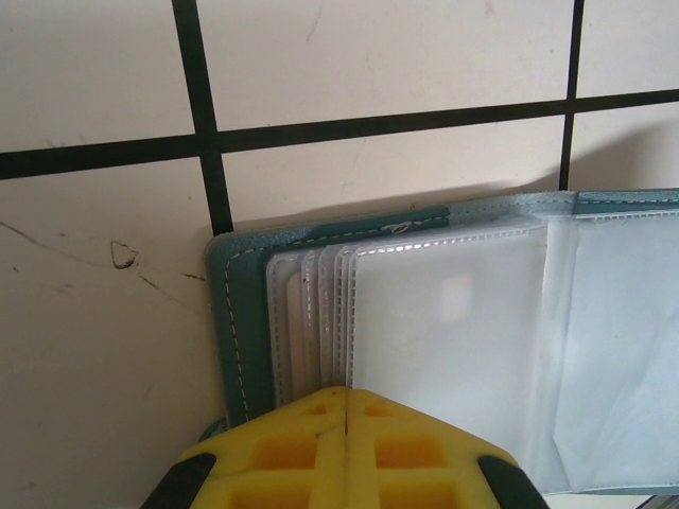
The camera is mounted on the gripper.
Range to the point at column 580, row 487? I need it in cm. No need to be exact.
The depth is 14 cm.
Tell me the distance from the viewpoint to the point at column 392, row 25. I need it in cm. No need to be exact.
Depth: 9 cm.
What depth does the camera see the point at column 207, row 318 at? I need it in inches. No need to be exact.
The camera is 3 in from the point at column 207, row 318.
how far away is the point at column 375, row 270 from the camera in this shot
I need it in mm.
90 mm or so.
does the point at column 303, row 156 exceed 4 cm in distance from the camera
Yes
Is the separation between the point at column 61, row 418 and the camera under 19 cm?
Yes
